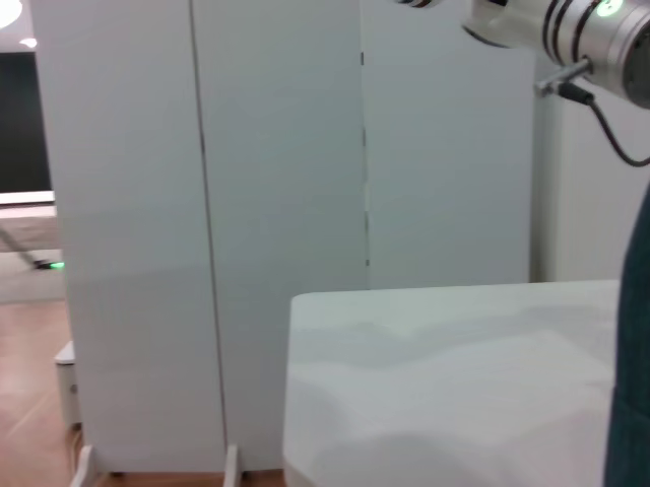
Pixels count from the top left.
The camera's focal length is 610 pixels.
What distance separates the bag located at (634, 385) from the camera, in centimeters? 21.4 centimeters.
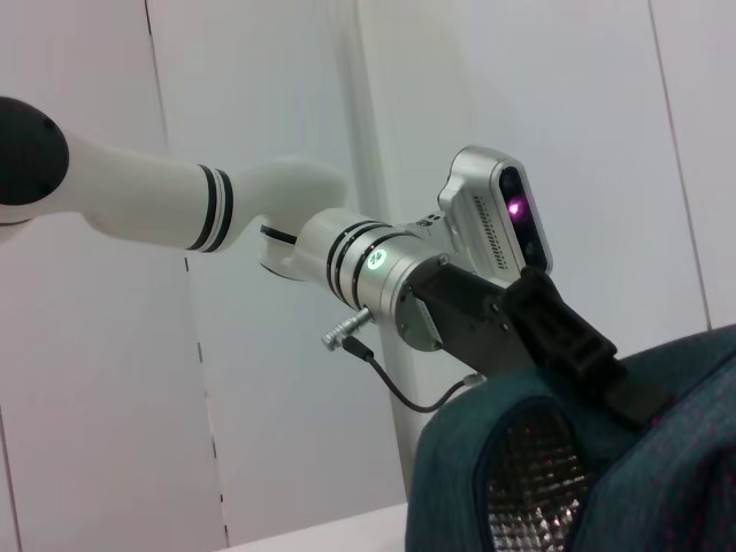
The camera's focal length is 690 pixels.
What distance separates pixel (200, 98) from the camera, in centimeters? 133.0 centimeters.
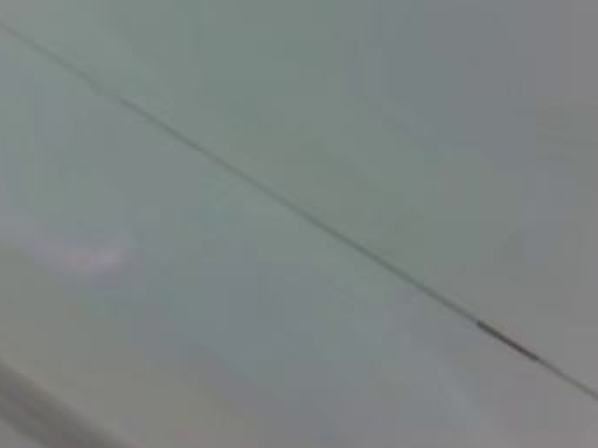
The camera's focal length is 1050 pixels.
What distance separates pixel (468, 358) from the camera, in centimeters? 71.8 centimeters.
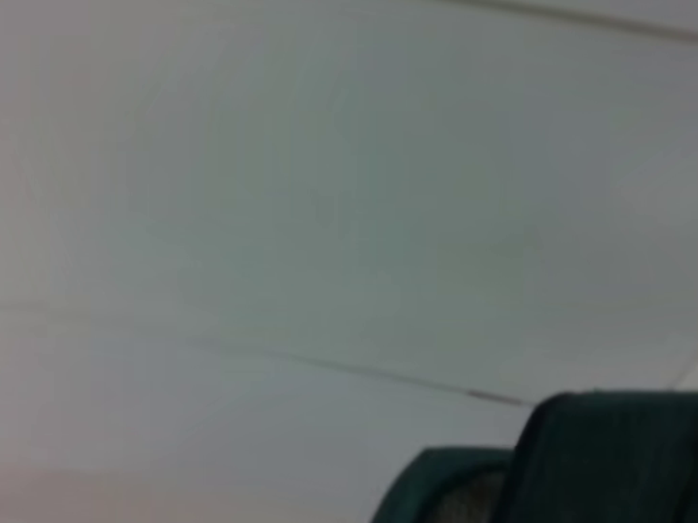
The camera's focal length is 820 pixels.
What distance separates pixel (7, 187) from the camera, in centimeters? 57.7 centimeters.
